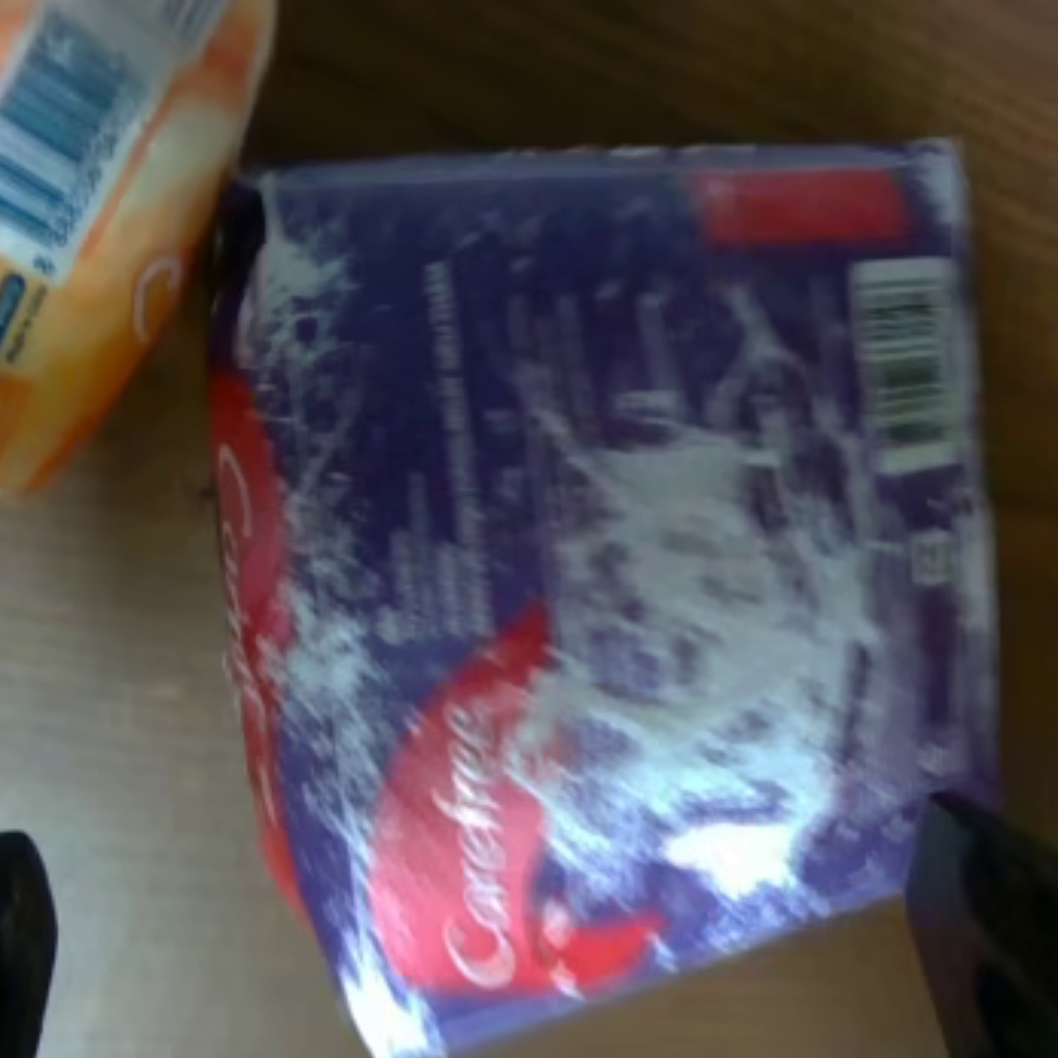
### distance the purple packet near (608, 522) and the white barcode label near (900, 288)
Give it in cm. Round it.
6 centimeters

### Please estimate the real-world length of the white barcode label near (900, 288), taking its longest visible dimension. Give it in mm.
32 millimeters

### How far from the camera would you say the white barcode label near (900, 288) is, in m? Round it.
0.15 meters

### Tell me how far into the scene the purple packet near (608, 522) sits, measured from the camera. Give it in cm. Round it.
13 centimeters

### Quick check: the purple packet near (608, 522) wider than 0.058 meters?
yes

